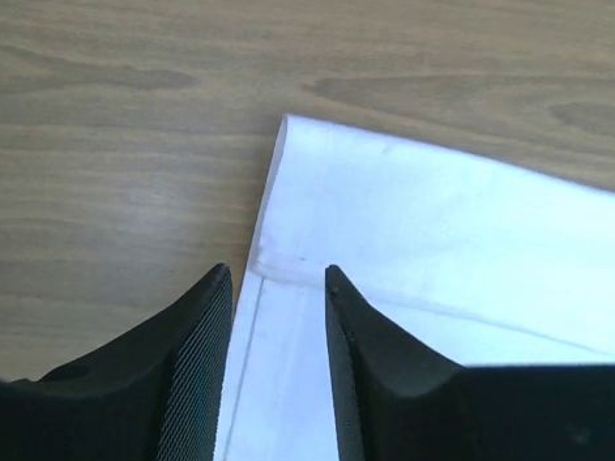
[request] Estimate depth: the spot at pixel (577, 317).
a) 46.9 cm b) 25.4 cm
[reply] b
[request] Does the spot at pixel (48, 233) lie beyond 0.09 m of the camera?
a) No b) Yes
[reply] b
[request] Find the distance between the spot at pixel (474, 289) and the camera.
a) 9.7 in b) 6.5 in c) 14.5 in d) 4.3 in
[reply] a
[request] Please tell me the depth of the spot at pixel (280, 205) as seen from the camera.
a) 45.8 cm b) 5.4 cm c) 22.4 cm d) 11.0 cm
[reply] c
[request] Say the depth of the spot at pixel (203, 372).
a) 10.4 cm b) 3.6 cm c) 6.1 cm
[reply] a
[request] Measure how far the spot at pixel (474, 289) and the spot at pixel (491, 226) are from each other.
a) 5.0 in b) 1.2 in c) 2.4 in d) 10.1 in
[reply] b
